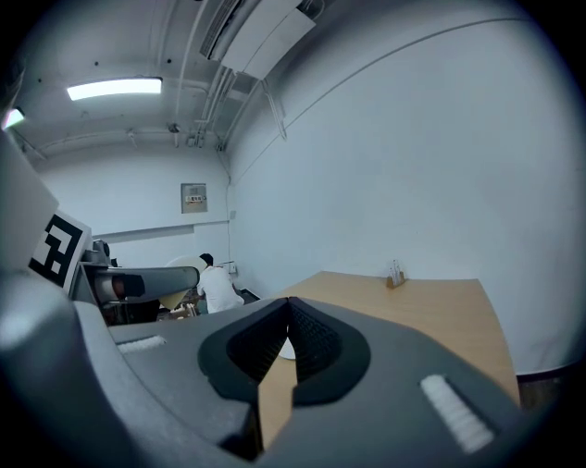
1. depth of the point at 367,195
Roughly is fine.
29 in
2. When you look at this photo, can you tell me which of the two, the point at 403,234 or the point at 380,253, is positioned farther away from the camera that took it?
the point at 380,253
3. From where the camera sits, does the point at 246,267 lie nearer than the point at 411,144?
no
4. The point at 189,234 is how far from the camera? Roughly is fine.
76 in
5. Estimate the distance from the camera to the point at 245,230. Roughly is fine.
79 in
